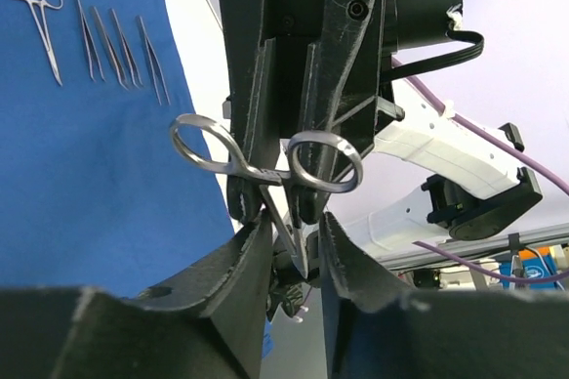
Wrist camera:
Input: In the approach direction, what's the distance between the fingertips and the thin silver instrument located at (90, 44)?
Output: 33.1 cm
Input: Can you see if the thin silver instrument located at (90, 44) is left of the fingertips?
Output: Yes
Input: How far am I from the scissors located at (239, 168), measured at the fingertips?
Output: 3.8 cm
